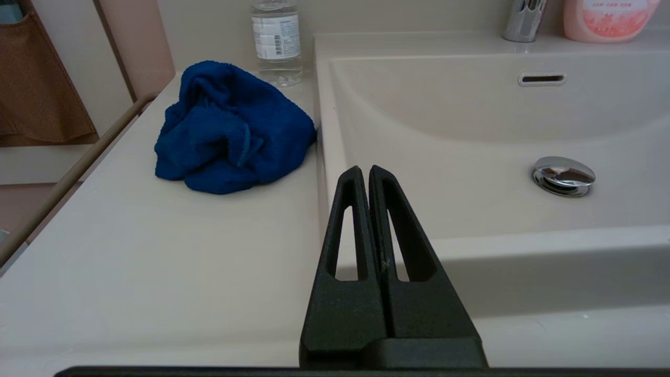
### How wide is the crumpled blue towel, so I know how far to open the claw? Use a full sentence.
To fit around the crumpled blue towel, the fingers should spread 13.9 cm.

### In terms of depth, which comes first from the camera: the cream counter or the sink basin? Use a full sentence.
Depth-wise, of the cream counter and the sink basin, the nearer is the cream counter.

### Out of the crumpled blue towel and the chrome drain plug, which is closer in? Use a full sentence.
Depth-wise, of the crumpled blue towel and the chrome drain plug, the nearer is the crumpled blue towel.

